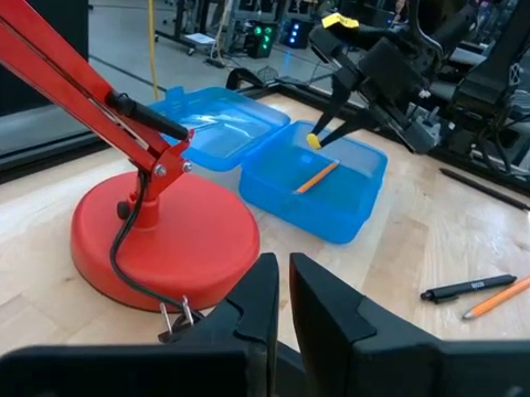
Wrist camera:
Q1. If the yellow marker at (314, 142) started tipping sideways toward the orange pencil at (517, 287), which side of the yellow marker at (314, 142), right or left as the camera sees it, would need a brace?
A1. right

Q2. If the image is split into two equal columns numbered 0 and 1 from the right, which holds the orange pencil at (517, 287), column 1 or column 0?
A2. column 0

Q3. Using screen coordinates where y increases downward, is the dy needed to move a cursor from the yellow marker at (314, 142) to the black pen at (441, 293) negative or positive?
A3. positive

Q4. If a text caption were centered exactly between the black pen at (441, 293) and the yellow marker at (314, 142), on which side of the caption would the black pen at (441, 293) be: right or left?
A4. right

